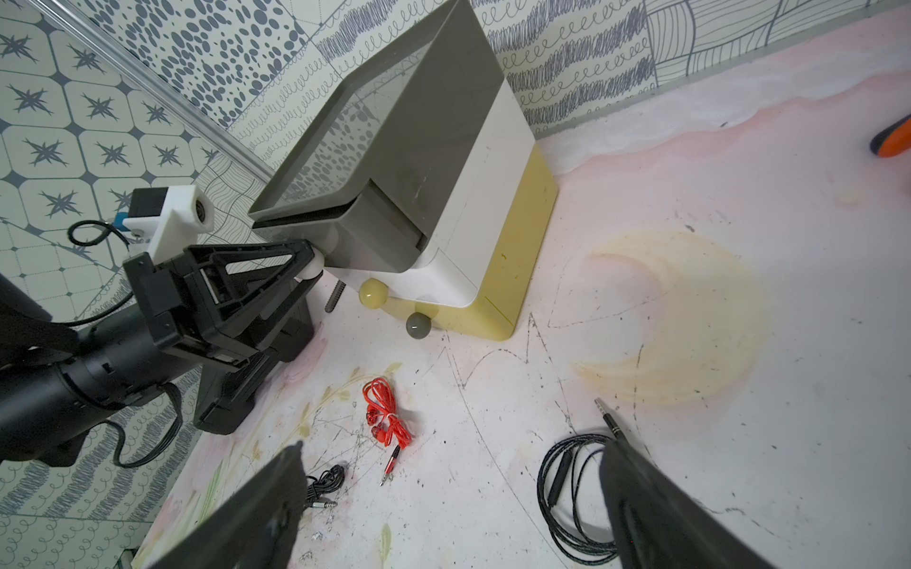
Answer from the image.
the grey knob @ column 418, row 325 left-right relation to gripper = Left
claw tip to the yellow knob @ column 373, row 294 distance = 234mm
gripper advance to level with the grey knob @ column 418, row 325 = 232mm
